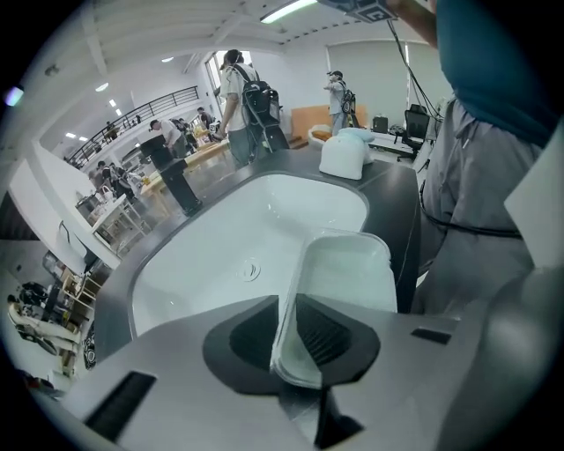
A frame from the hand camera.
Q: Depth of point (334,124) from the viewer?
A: It's about 188.7 centimetres away.
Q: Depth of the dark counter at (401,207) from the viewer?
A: It's about 18.1 centimetres away.
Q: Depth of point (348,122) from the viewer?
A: It's about 180.1 centimetres away.
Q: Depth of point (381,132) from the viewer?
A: It's about 207.5 centimetres away.
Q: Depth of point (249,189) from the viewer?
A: It's about 33.3 centimetres away.
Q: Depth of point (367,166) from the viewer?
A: It's about 28.2 centimetres away.
